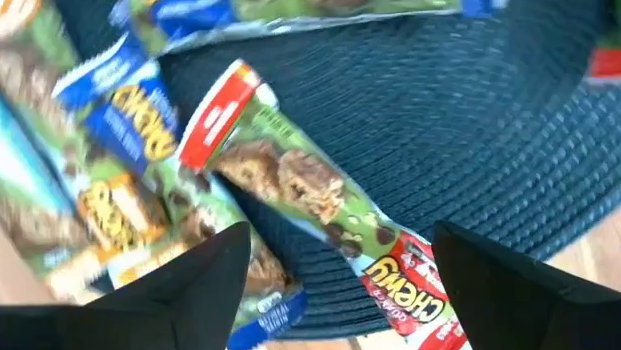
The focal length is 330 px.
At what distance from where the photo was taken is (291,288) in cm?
14.2

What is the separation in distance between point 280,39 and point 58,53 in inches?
3.76

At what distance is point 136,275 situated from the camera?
150 millimetres

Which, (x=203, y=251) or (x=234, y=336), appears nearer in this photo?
(x=203, y=251)

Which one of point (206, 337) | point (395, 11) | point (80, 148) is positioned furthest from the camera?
point (80, 148)

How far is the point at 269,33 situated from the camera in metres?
0.126

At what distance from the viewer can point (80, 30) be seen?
0.142m

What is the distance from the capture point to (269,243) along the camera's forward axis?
0.144 metres

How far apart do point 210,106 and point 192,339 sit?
0.085m

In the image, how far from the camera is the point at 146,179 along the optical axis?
135 mm

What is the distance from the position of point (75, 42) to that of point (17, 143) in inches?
2.08

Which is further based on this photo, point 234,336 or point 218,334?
point 234,336

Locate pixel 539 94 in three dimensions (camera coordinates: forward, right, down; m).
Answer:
(0.117, 0.084, -0.030)

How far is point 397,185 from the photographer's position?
131 mm

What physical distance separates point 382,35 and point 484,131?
54 mm

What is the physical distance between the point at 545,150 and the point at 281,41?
11.0 cm

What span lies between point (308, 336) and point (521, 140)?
0.125 metres

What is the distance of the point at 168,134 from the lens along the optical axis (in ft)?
0.422

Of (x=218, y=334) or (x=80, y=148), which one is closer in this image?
(x=218, y=334)

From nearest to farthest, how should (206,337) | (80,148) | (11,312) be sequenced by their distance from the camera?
(11,312)
(206,337)
(80,148)

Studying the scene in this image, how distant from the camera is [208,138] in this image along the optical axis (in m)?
0.125

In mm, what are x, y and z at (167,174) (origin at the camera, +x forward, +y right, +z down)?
(128, -57, 0)

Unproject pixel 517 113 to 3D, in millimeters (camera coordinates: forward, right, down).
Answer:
(119, 78, -23)
